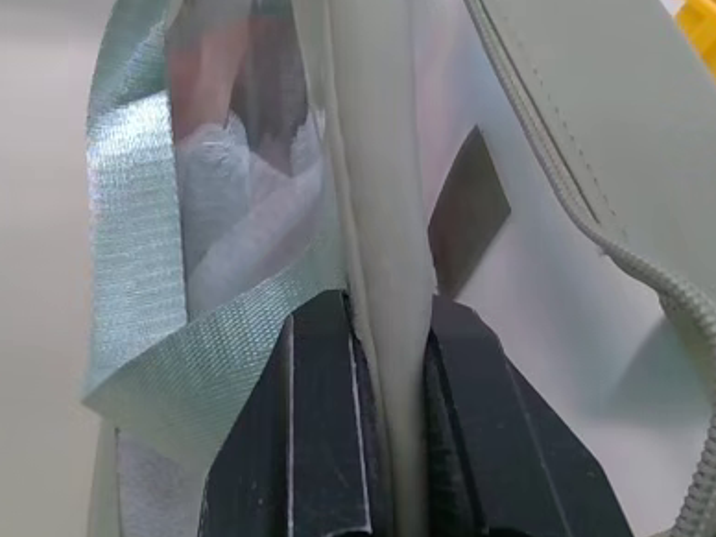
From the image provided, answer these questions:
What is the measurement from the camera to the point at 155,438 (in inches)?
4.79

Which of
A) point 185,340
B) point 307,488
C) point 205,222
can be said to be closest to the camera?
point 307,488

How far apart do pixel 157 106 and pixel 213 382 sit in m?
0.101

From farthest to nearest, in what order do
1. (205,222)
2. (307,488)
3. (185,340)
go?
(205,222)
(185,340)
(307,488)

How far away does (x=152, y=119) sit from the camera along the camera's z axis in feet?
0.610

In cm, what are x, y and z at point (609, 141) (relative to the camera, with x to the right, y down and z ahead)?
(3.7, -1.9, 11.0)

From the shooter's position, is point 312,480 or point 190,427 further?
point 190,427

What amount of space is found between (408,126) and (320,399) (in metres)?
0.037

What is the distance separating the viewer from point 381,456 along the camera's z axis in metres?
0.070

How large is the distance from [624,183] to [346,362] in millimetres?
58

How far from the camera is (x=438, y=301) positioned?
0.080 metres

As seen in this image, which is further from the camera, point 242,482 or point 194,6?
point 194,6

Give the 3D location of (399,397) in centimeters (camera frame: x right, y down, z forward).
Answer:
(0.4, 1.3, 7.2)

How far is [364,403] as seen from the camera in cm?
6.7

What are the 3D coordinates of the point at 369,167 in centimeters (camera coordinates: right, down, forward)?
(0.1, -1.1, 8.2)

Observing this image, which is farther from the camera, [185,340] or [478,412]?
[185,340]

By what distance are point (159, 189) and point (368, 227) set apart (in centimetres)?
11.5

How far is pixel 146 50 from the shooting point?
185 millimetres

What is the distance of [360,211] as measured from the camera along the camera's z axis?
0.262 ft

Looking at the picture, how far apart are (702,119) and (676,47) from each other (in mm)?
14

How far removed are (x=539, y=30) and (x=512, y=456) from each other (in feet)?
0.254

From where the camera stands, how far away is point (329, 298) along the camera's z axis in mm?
81

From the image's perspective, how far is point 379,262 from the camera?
0.077m
